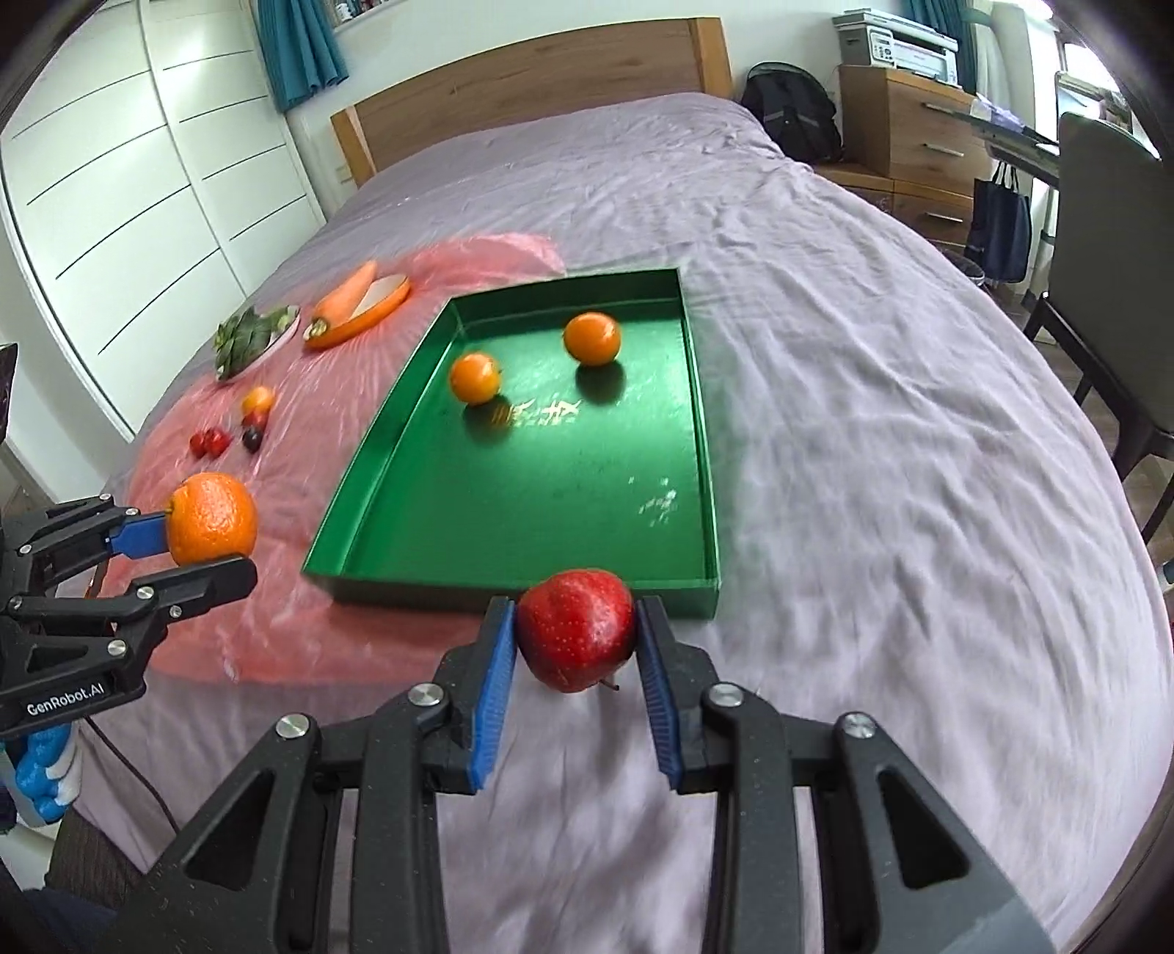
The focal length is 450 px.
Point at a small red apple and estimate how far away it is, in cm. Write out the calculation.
Location: (577, 621)
Edges: (522, 655), (633, 600)
Span in pixels = sqrt((633 - 522)^2 + (655 - 600)^2) = 124 px
Actual span ≈ 3.2 cm
Distance = focal length * actual span / span in pixels = 450 * 3.2 / 124 = 11.6 cm
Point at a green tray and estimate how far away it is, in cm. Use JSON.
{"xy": [454, 505], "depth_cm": 27.1}
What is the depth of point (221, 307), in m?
1.125
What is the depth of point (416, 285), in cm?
54.1
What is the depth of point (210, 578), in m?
0.121
